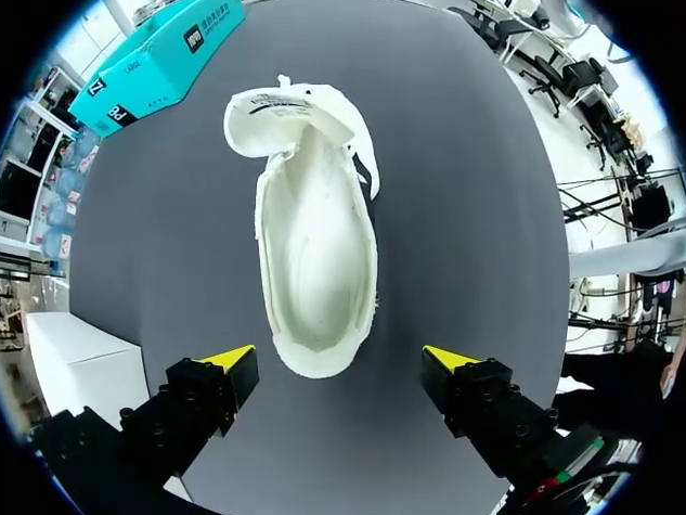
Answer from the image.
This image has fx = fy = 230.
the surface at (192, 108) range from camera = 25.6 centimetres
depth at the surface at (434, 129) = 26.4 centimetres
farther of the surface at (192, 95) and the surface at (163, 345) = the surface at (192, 95)
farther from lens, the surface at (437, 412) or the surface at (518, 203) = the surface at (518, 203)
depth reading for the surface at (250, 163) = 24.6 centimetres
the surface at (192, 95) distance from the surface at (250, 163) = 23.0 centimetres
